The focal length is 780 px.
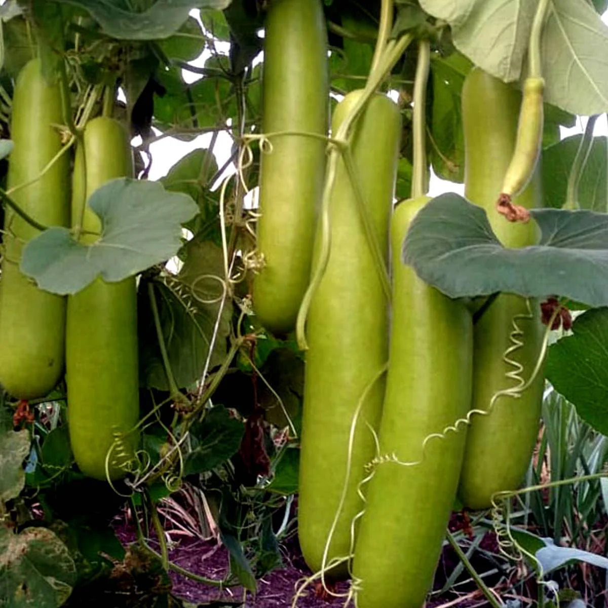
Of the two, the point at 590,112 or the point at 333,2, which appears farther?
the point at 333,2

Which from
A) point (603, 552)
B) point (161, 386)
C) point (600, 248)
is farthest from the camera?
point (603, 552)

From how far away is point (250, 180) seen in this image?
733 millimetres

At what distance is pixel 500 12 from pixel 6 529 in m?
0.50

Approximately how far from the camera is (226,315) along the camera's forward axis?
0.63 meters

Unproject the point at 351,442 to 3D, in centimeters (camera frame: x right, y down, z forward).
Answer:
(3, 8, 43)

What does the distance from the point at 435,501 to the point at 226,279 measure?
0.69 feet

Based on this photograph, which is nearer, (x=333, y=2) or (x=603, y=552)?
(x=333, y=2)

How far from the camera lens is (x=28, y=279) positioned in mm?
498

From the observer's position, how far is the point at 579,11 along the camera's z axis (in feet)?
1.59

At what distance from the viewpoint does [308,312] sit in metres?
0.46

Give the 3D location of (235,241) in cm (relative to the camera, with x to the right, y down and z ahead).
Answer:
(-5, -5, 60)

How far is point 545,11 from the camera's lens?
455mm

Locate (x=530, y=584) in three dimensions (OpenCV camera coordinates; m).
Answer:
(0.52, 0.64, 1.78)

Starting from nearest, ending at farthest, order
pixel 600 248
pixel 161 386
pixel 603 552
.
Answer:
pixel 600 248 → pixel 161 386 → pixel 603 552

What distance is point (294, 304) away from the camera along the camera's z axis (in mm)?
492

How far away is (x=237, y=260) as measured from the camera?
0.64 metres

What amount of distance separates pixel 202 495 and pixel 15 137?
0.68 meters

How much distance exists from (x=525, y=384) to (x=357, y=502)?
4.4 inches

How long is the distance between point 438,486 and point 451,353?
0.22 ft

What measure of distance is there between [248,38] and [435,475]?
15.0 inches

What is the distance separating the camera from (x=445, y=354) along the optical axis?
1.33 ft

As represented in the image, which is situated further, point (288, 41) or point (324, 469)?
point (288, 41)
